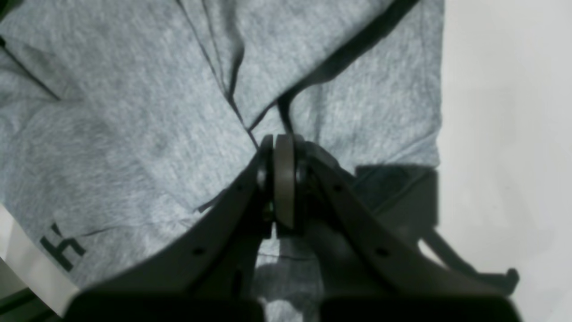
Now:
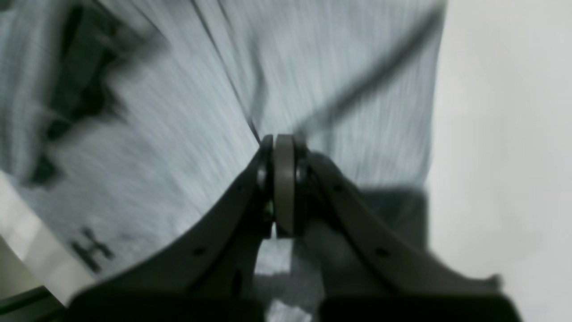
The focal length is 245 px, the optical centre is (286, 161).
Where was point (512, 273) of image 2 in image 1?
[548, 244]
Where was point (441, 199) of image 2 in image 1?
[460, 161]
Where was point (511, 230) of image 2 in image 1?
[547, 192]
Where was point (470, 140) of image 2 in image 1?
[494, 85]
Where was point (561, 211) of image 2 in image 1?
out of view
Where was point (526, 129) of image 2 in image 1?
[564, 66]
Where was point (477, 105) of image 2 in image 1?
[502, 39]
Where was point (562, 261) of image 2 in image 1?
out of view
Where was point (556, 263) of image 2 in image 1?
out of view
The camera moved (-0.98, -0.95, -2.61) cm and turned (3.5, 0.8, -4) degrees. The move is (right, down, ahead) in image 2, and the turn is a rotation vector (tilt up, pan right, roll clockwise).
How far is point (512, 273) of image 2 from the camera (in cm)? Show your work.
Same point in image 1: (548, 244)
Lens distortion: too large to triangulate
Estimated depth: about 14.3 cm
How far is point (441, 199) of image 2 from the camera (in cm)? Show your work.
Same point in image 1: (460, 161)
Lens distortion: small
Corrected for the turn = (460, 161) rotated by (-3.5, -0.8, 4) degrees = (455, 188)
Parallax in x = 455 - 441 = 14 px
Pixels from centre = 455 - 286 = 169 px
Depth = (focal length * move right - pixels from centre * move ahead) / parallax = (245 * (-0.98) - 169 * (-2.61)) / 14 = (-240.1 - (-441.09)) / 14 = 200.99 / 14 = 14.4 cm
